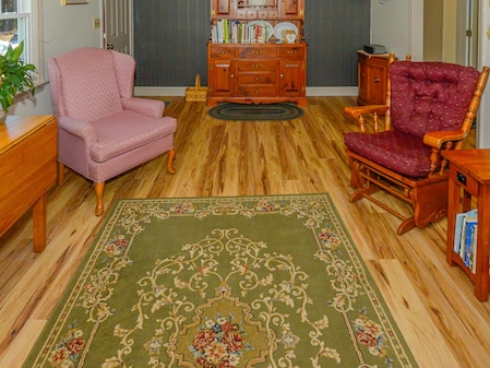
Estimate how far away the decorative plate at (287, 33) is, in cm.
747.1
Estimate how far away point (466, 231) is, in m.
2.629
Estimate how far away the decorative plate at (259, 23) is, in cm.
742.6
